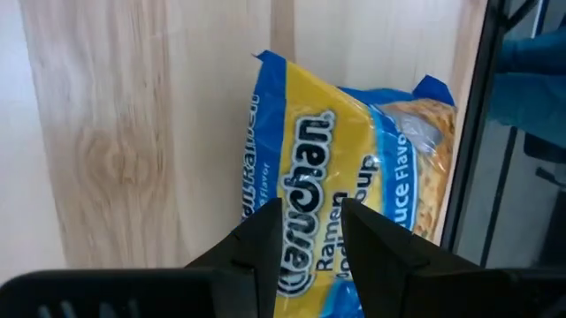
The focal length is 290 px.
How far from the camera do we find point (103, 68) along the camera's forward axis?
108 mm

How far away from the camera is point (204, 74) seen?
0.405 ft

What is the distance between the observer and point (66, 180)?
11.2 cm

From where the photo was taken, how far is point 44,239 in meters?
0.113

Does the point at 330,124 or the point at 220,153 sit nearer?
the point at 330,124

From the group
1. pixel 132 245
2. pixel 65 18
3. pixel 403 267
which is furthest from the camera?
pixel 132 245

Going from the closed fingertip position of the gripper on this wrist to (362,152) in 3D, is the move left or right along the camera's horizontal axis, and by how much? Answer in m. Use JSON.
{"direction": "right", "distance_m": 0.020}

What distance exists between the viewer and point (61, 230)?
0.376 feet

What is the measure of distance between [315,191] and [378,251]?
0.150ft

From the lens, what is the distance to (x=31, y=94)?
101 mm

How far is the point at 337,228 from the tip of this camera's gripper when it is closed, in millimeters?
19

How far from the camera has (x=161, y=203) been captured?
12.8cm

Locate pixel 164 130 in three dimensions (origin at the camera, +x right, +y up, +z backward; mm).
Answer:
(-52, 14, -122)

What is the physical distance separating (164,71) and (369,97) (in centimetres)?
9.2

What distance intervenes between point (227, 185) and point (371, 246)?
0.268 ft

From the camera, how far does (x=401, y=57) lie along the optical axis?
0.536 feet

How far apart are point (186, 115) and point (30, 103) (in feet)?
0.176

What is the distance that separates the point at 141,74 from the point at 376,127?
9.7cm

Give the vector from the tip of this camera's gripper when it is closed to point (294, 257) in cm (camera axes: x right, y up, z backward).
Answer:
(-0.6, -2.1, -1.2)

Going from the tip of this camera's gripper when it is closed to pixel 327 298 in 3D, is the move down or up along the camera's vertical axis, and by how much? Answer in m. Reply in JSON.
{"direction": "down", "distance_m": 0.044}

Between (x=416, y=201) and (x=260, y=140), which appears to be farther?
(x=416, y=201)

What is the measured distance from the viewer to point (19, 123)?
0.102 meters

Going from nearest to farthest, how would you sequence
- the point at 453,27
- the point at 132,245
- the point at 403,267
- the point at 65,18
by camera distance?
the point at 403,267 < the point at 65,18 < the point at 132,245 < the point at 453,27

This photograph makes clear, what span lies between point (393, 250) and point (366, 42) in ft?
0.400

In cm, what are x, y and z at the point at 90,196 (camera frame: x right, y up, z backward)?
(-8.0, -1.4, -11.6)

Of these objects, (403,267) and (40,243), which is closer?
(403,267)

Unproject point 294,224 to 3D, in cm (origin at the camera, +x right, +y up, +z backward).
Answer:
(0.3, -2.6, -11.8)
